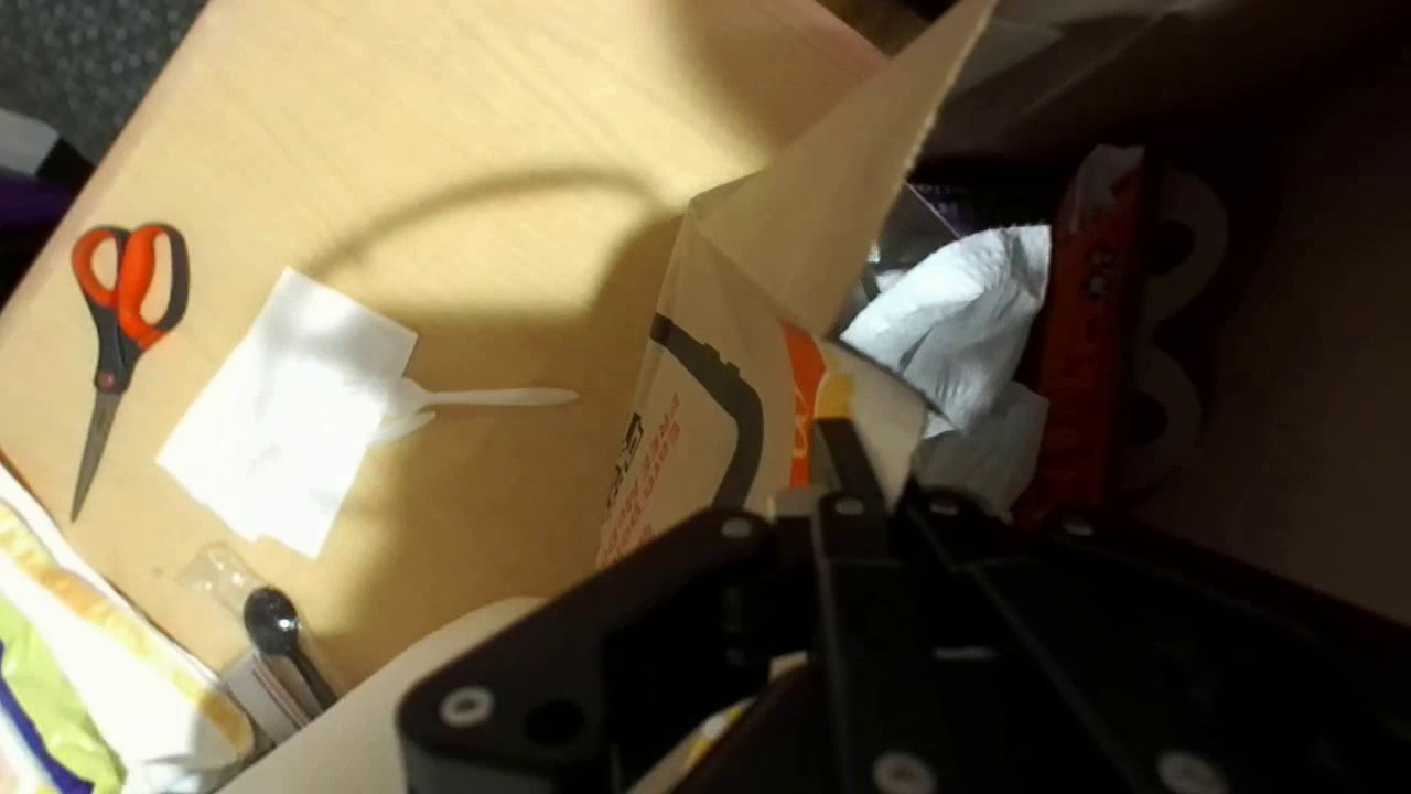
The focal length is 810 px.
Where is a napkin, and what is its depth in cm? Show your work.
Pixel: (293, 409)
Opposite edges: (228, 524), (342, 295)
Span in pixels = √((342 − 228)² + (524 − 295)²) = 256 px
Physical span ≈ 17.6 cm
Distance from the camera = focal length × physical span / span in pixels = 810 × 17.6 / 256 = 55.7 cm
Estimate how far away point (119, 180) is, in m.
0.539
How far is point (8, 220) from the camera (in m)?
1.151
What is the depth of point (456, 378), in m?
0.524
